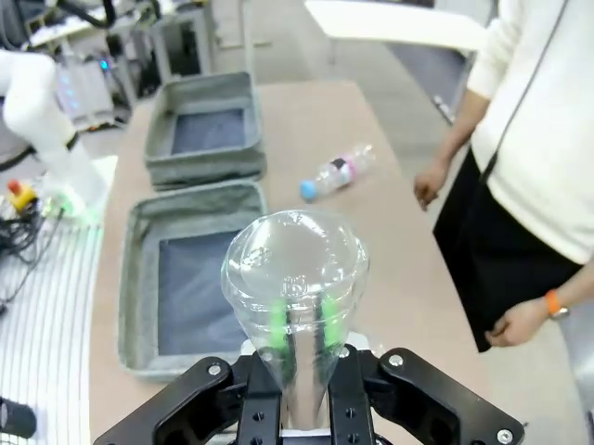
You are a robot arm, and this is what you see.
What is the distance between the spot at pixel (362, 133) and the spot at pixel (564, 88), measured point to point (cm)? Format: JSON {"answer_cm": 45.3}
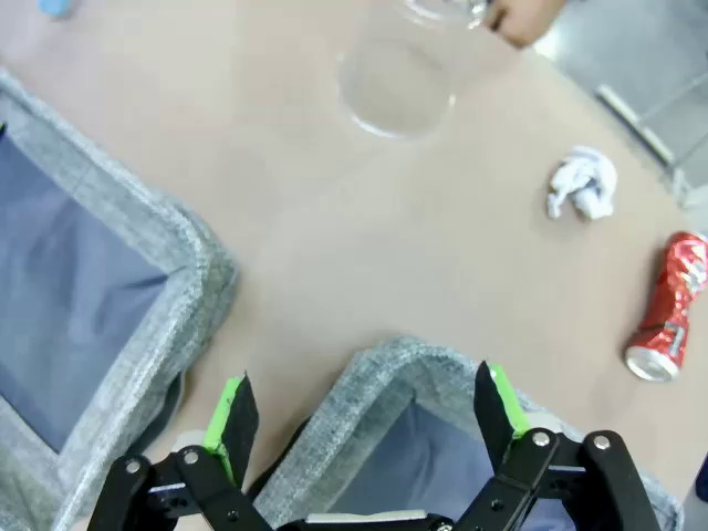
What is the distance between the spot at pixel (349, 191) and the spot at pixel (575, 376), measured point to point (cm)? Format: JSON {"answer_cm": 21.6}
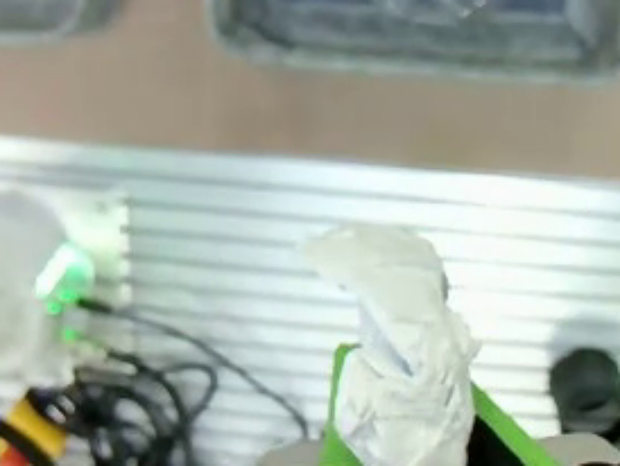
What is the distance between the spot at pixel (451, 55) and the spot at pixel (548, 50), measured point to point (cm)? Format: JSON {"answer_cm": 7.1}
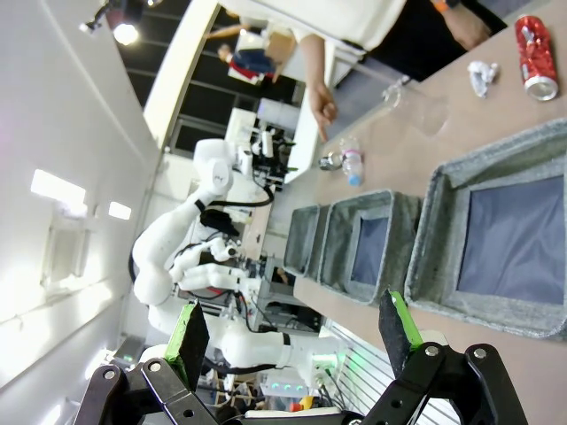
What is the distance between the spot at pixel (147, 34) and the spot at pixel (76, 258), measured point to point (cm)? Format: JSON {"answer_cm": 458.9}
